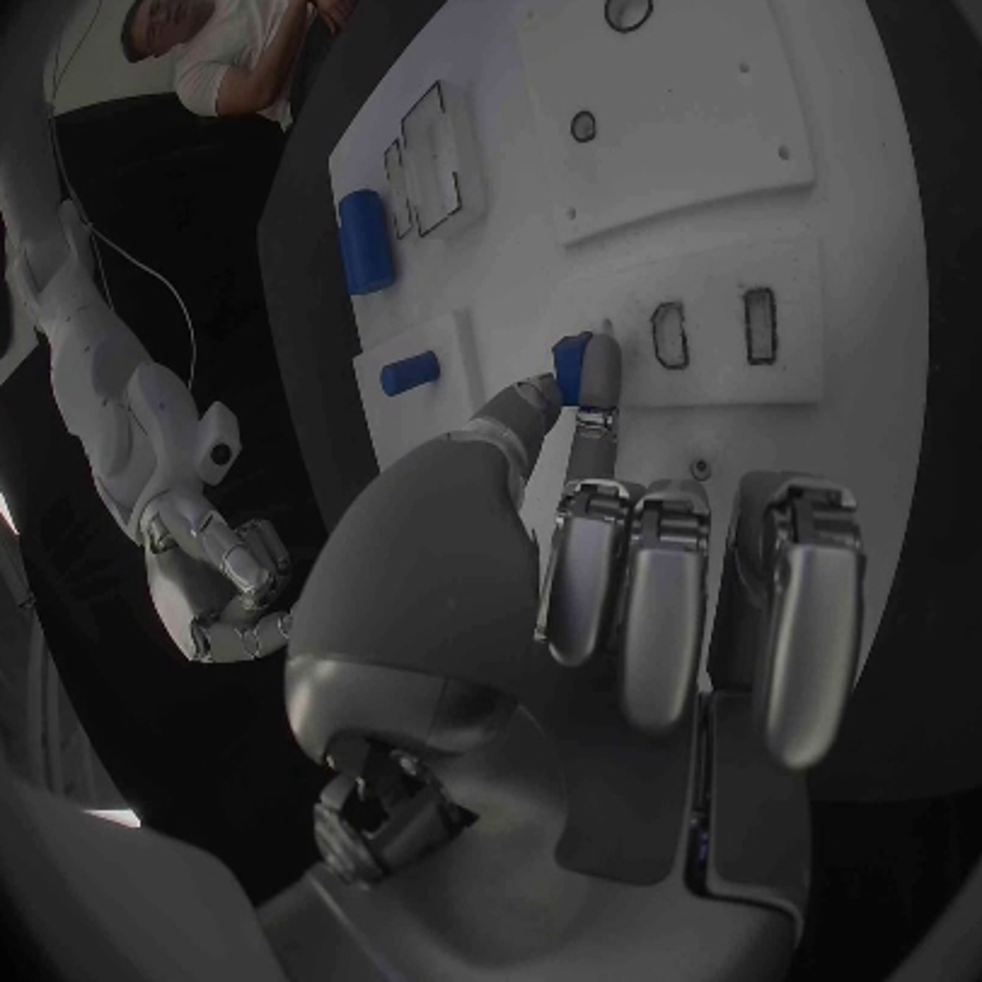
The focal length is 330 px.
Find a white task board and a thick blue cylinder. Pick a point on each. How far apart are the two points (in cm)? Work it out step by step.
White task board: at (712, 286), depth ~ 11.0 cm
Thick blue cylinder: at (364, 243), depth ~ 19.5 cm
Gap in the image plane ~ 19.8 cm
Depth gap = 19.5 - 11.0 = 8.5 cm
Straight-line distance = sqrt(gap in the image plane**2 + depth gap**2) = sqrt(19.8**2 + 8.5**2) = 21.5 cm
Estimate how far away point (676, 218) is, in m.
0.114
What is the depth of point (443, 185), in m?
0.153
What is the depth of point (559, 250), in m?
0.147
